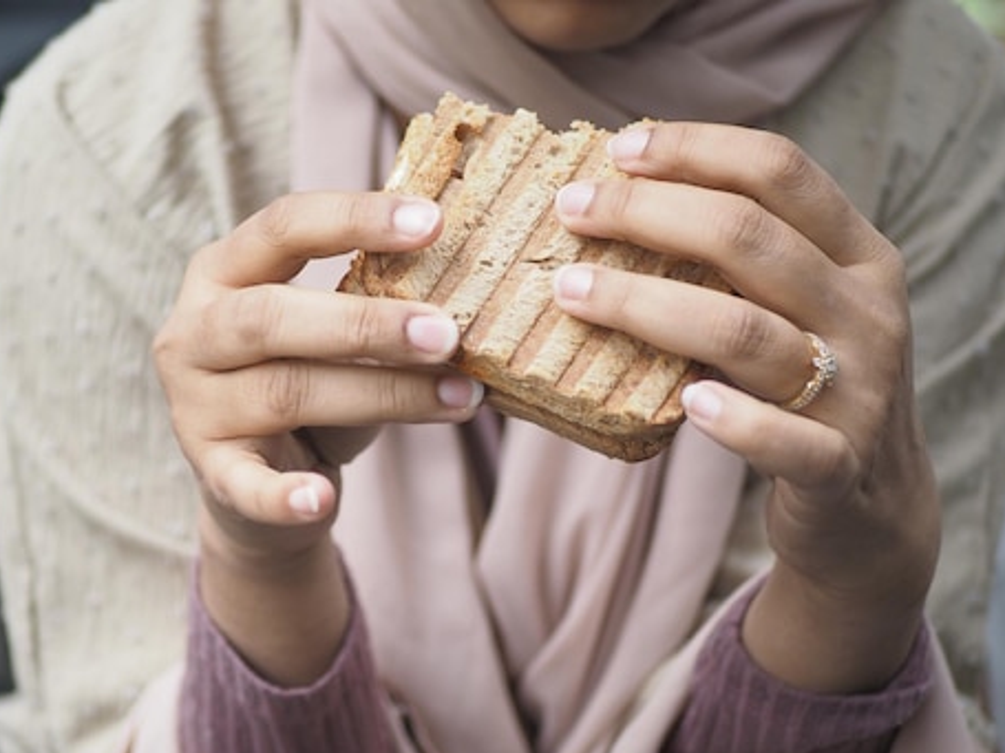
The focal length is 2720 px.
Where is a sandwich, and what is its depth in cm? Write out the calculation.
Pixel: (517, 279)
Edges: (420, 115), (650, 455)
Size in the image = √((650 − 420)² + (455 − 115)²) = 410 px
Real size ≈ 10.0 cm
Distance = focal length × real size / size in the image = 2720 × 10.0 / 410 = 66.3 cm
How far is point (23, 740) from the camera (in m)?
0.905
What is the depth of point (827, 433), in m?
0.646
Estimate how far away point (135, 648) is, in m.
0.856
